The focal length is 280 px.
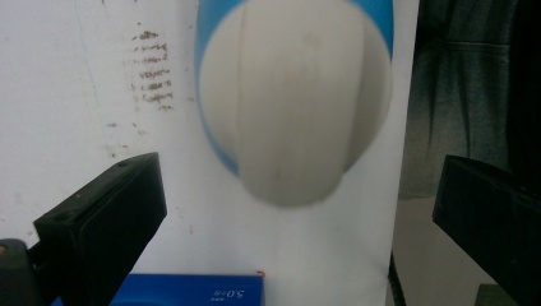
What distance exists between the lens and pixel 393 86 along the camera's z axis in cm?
25.6

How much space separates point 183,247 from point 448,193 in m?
0.29

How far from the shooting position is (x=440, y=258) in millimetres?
1105

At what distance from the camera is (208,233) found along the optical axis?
0.31m

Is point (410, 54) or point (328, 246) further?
point (328, 246)

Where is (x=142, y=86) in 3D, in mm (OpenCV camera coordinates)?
(-122, -64, 263)

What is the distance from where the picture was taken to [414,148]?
15.19 inches

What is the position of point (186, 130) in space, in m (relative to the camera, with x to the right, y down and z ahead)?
(-0.083, -0.022, 0.273)

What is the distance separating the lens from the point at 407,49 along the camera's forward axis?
9.70 inches

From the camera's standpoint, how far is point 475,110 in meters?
0.36

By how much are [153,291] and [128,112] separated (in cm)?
19.3

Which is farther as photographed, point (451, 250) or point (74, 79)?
point (451, 250)

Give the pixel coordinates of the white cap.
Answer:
[294,103]

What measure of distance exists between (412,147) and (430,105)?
6.3cm

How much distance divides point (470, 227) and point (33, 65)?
1.153 ft

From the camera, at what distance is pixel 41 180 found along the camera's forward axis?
296mm

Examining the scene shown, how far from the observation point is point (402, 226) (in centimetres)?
105.4

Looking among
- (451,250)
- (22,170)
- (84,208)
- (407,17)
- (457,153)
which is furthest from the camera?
(451,250)
